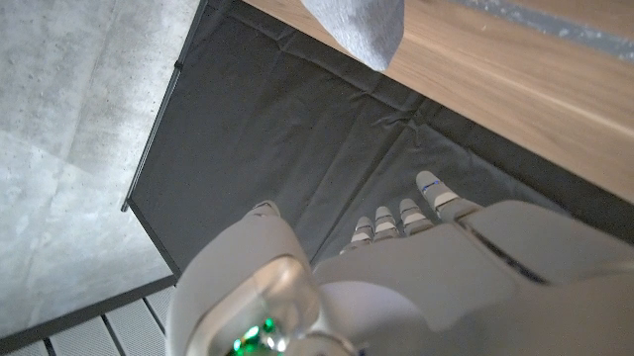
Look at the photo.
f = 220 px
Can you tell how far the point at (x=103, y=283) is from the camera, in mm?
1108 mm
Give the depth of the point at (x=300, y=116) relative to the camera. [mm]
563 mm
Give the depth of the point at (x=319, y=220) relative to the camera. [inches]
21.1 in
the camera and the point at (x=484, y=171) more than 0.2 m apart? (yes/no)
yes
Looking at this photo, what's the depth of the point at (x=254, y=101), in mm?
627 mm
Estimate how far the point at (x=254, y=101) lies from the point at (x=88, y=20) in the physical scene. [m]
0.514 m
